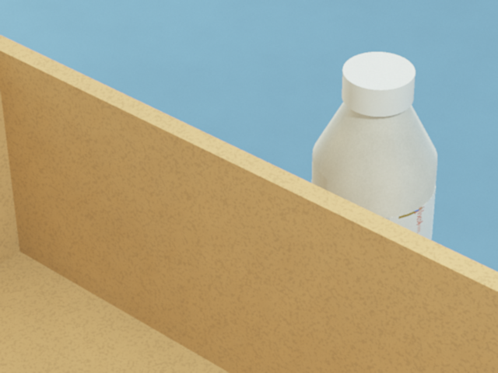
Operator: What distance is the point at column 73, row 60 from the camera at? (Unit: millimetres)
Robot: 923
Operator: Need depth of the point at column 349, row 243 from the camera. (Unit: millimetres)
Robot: 602
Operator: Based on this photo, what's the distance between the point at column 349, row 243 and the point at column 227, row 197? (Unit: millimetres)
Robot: 63
